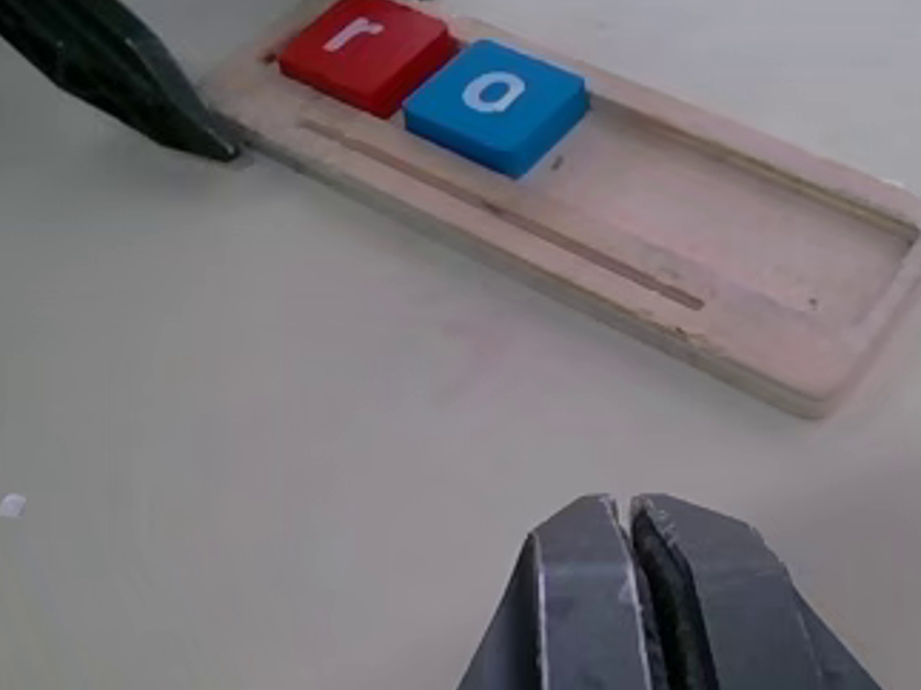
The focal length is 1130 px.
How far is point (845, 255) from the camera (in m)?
0.236
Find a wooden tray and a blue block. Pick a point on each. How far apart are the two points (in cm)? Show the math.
Wooden tray: pixel (759, 258), depth ≈ 23.6 cm
Blue block: pixel (500, 106), depth ≈ 25.4 cm
Offset across the image ≈ 6.7 cm
Depth offset = 25.4 - 23.6 = 1.8 cm
Straight-line distance = √(offset across the image² + depth offset²) = √(6.7² + 1.8²) = 6.9 cm
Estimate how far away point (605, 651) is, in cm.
7.2
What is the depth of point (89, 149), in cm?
27.0
